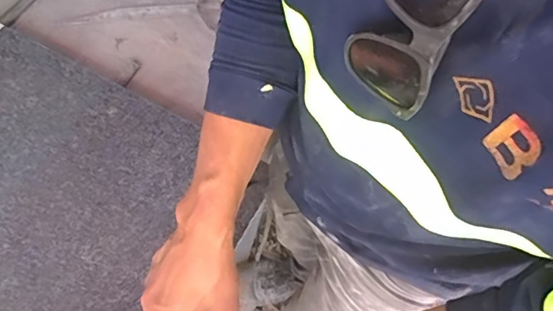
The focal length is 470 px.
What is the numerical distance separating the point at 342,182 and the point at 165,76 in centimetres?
44.2

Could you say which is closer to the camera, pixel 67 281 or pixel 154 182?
pixel 67 281

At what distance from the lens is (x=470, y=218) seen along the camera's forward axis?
0.905 feet

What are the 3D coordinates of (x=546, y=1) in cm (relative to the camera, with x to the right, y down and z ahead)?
(9.5, -5.5, 17.7)

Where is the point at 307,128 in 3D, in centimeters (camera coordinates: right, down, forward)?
(2.3, -2.2, 37.5)

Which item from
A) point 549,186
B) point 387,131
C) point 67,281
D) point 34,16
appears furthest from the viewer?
point 34,16

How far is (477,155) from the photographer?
0.789 feet

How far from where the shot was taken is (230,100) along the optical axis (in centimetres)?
38.9

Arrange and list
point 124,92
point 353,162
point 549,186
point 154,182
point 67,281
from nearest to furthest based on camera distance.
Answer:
point 549,186, point 353,162, point 67,281, point 154,182, point 124,92

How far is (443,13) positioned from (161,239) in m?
0.427

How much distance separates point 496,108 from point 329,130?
13.6cm

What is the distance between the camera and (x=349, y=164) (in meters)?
0.348

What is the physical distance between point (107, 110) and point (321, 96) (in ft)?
1.369

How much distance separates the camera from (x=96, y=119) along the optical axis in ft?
2.083

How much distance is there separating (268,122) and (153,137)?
28.0 centimetres

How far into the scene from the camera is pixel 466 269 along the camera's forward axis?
1.413ft

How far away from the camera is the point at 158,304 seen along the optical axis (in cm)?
40.9

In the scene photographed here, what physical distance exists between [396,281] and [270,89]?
269 millimetres

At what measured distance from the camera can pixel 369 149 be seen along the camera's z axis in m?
0.321

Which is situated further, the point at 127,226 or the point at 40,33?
the point at 40,33

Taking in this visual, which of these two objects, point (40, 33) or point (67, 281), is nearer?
point (67, 281)

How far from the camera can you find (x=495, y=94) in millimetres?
217

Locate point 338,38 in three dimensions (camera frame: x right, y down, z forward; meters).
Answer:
(0.033, -0.064, 0.262)
